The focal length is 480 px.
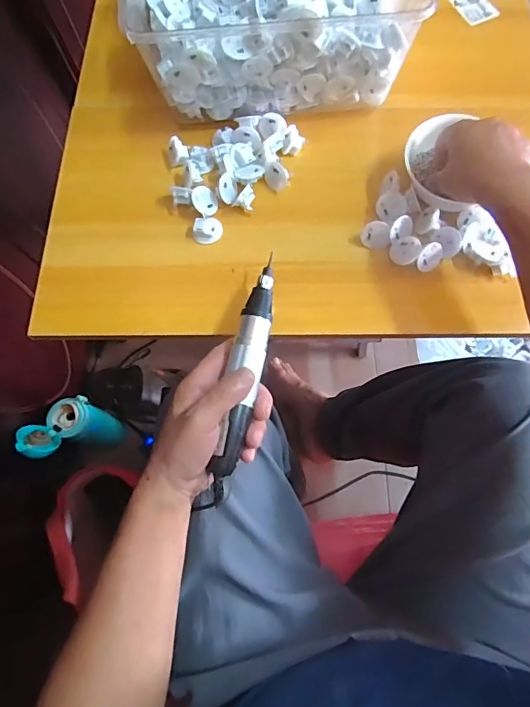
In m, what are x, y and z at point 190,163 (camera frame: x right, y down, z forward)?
(-0.081, -0.212, 0.514)

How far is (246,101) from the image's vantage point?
0.528 m

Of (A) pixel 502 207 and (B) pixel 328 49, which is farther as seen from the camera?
(B) pixel 328 49

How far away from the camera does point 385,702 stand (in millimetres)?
336

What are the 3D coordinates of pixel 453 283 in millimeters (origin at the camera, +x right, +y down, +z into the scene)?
(204, -77, 497)

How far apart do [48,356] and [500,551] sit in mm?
704

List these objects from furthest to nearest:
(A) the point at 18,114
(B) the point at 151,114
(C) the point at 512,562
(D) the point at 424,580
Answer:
(A) the point at 18,114
(B) the point at 151,114
(D) the point at 424,580
(C) the point at 512,562

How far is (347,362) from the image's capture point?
0.964 m

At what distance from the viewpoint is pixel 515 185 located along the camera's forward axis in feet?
1.230

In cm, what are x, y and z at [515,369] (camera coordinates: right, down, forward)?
(26.1, 1.5, 48.2)

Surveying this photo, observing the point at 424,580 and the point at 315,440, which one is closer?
the point at 424,580

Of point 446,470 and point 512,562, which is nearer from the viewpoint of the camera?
point 512,562

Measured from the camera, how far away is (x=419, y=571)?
49.8cm

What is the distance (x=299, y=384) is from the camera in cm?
86.3

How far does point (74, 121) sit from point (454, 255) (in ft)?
1.536

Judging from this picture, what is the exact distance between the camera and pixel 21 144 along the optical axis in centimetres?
71.7

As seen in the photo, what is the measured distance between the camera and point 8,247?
691mm

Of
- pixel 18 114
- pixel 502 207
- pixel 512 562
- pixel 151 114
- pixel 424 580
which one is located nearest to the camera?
pixel 502 207

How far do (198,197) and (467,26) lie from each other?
43.8cm

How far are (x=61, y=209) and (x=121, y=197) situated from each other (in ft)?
0.216

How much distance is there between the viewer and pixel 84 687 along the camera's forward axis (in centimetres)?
34.8

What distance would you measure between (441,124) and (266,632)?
53.1 centimetres

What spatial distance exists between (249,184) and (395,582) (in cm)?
45.2
